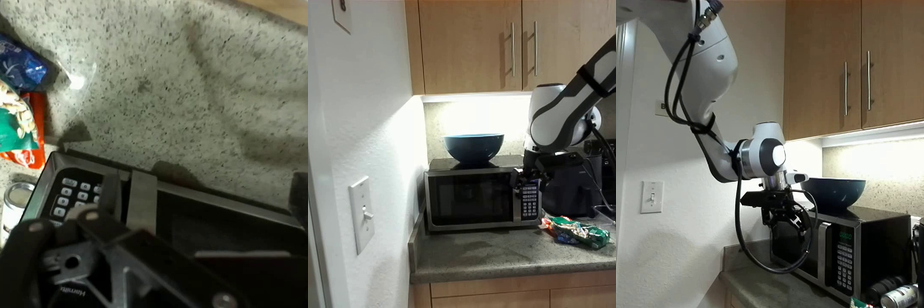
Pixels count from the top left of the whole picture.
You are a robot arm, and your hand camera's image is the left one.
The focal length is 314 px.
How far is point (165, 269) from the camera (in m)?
0.08
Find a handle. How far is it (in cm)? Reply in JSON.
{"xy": [142, 202], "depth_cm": 33.5}
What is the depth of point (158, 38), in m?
0.34
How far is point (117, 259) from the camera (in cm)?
9.2
